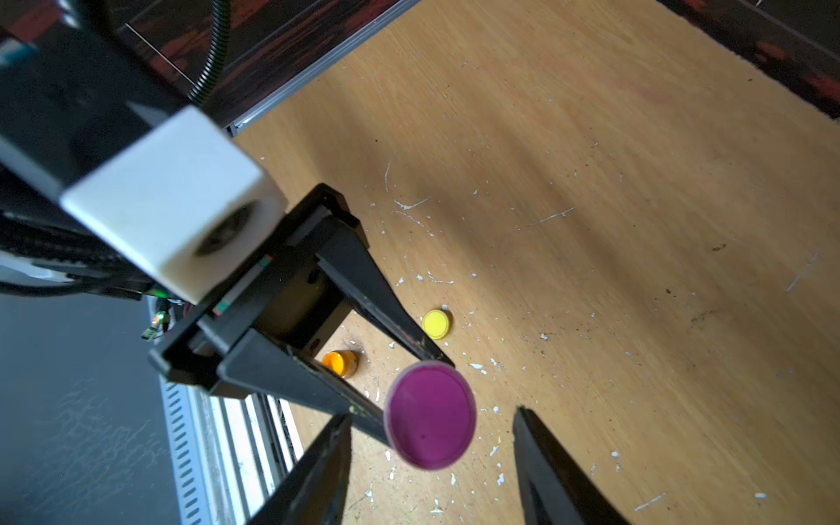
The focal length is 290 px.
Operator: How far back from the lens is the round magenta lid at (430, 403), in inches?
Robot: Roughly 4 in from the viewpoint.
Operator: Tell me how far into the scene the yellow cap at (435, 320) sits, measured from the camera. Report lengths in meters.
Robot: It's about 0.35 m away.
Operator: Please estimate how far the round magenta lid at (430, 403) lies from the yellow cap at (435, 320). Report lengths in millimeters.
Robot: That's roughly 252 mm.
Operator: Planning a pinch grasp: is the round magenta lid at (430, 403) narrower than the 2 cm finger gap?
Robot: No
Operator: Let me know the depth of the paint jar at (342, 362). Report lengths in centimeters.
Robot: Approximately 35 cm.
